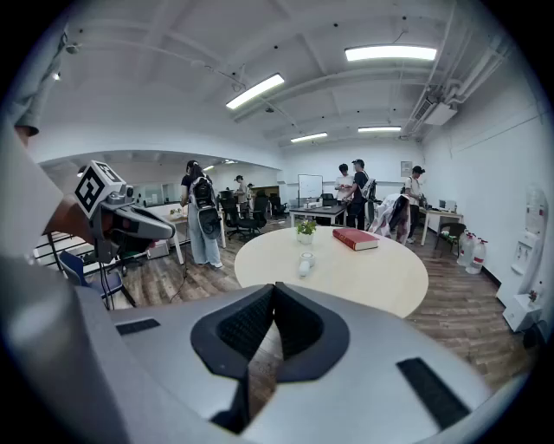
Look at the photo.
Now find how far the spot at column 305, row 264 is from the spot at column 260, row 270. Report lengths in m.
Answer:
~0.18 meters
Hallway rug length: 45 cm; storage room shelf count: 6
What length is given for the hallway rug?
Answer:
45 cm
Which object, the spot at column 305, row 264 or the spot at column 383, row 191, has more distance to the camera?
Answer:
the spot at column 383, row 191
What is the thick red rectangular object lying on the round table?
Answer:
A red hardcover book
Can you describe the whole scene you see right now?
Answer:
I'm looking into a bright room with white walls and long ceiling lights, where several people are standing around desks and office chairs. In front of my gripper is a round, light-coloured table with a small potted plant, a red book and a small pale object on it. A white water dispenser stands against the wall on the right.
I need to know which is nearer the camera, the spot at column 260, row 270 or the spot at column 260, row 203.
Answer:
the spot at column 260, row 270
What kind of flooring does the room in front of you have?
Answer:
Wood-look plank flooring
